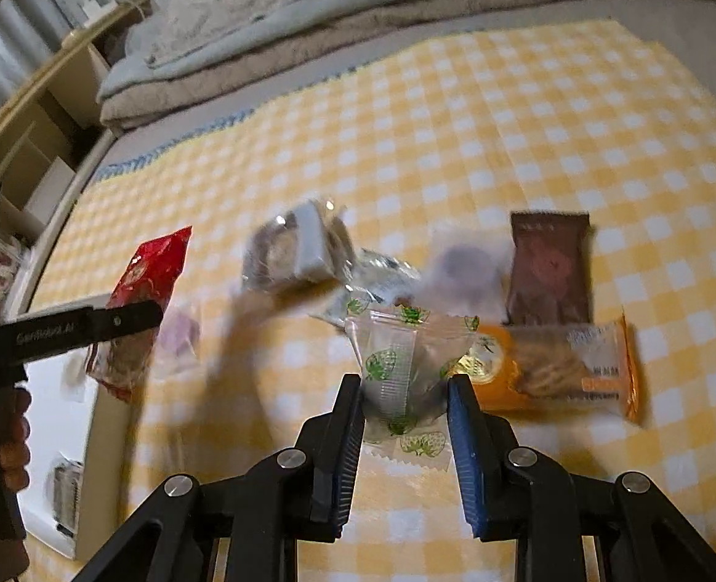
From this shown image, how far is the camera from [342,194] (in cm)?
32.2

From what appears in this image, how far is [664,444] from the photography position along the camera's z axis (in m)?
0.14

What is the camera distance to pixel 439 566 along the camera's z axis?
0.15 meters

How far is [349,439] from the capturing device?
0.276ft

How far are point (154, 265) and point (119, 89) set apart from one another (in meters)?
0.72

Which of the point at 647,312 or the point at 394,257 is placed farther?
the point at 394,257

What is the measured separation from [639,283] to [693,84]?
26.3 centimetres

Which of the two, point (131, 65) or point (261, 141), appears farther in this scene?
point (131, 65)

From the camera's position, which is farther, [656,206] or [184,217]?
[184,217]

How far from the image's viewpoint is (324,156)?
359 mm

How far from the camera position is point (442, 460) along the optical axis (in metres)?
0.12

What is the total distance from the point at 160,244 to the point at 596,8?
2.110 ft

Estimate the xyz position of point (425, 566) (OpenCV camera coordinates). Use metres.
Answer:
(0.030, 0.144, 0.157)

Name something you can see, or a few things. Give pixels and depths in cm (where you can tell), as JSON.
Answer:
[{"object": "grey mooncake pack", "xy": [294, 250], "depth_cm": 27.4}, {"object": "frosted purple pastry", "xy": [463, 278], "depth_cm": 22.2}, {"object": "clear green-printed candy packet", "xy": [402, 371]}, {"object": "orange cracker packet", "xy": [559, 371], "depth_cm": 16.4}, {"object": "brown packet", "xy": [550, 269], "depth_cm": 20.3}]

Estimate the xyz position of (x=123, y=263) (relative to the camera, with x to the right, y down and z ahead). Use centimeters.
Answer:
(-31.2, -3.4, 43.2)

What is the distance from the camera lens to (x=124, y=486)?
257mm

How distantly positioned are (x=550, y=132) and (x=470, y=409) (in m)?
0.27

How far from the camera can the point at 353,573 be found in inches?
6.61
